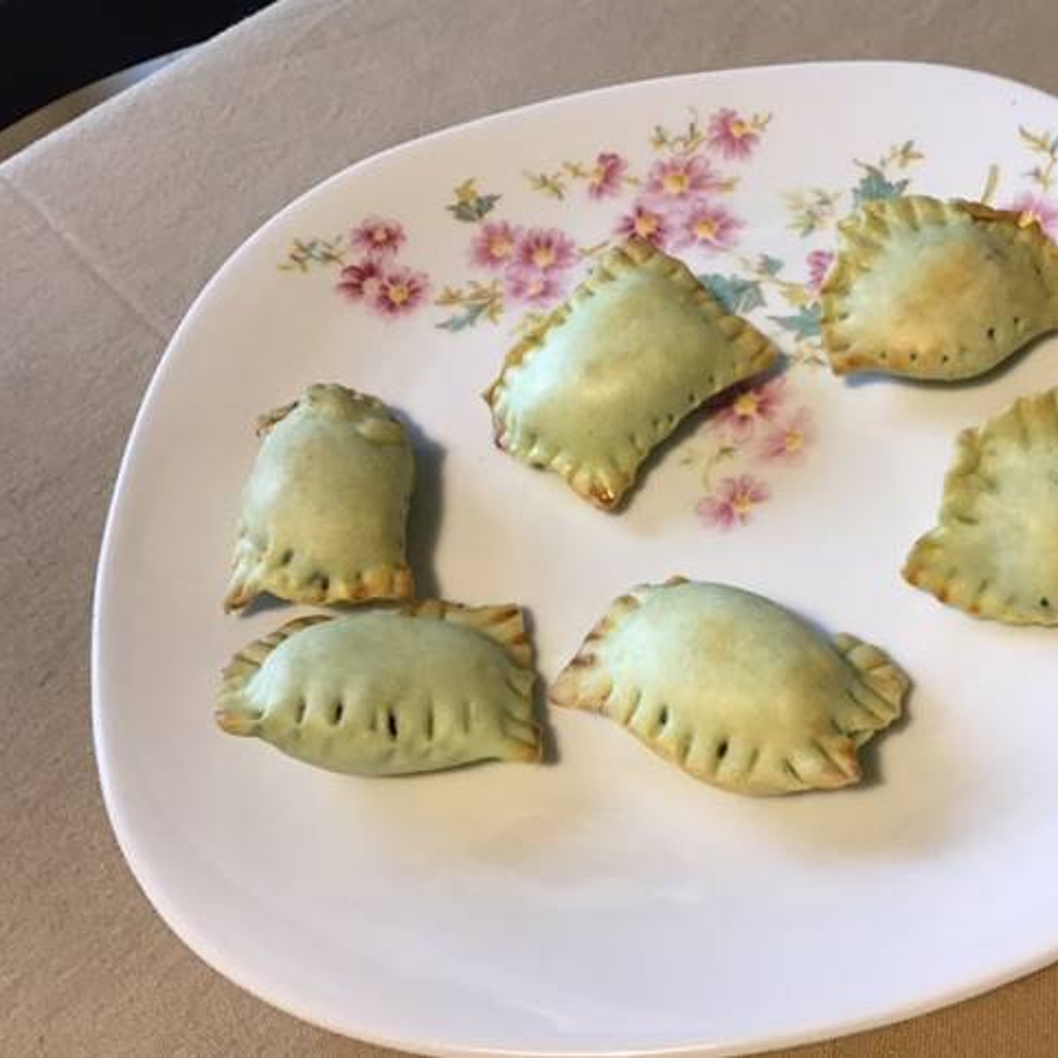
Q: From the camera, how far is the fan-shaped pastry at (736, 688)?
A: 39.5cm.
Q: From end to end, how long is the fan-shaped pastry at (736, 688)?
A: 6.5cm.
